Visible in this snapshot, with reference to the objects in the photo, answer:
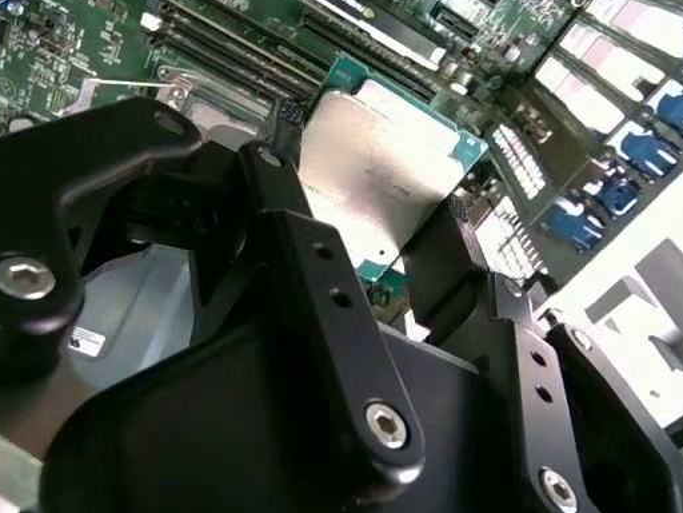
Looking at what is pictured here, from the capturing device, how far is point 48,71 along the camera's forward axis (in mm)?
316

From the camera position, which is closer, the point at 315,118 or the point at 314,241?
the point at 314,241

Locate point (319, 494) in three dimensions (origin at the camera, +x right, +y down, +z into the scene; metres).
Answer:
(-0.003, 0.029, 0.064)

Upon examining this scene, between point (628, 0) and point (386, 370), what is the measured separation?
0.884 ft

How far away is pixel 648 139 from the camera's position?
21.7 centimetres

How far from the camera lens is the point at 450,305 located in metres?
0.137

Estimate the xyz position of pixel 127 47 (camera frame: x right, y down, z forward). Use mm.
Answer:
(-126, -123, 309)

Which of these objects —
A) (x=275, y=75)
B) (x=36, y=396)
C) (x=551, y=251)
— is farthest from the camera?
(x=275, y=75)

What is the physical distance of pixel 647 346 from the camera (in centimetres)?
47.3

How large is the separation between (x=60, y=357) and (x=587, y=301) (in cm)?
21.2

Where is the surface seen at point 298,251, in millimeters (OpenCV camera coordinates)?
(-7, -1, 87)

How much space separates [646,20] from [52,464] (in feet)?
0.934

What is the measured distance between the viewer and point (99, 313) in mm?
313

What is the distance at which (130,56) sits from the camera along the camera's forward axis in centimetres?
31.2

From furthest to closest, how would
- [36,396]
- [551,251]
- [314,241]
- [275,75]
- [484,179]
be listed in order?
[484,179]
[275,75]
[551,251]
[314,241]
[36,396]

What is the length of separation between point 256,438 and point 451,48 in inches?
11.53

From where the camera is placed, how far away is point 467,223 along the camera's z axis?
0.492 feet

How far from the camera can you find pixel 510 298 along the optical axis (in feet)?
0.404

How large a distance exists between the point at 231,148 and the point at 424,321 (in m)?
0.066

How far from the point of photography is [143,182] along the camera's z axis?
0.328ft

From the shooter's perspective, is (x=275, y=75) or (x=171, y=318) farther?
(x=171, y=318)

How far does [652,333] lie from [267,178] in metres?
0.461

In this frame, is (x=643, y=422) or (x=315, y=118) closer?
(x=643, y=422)
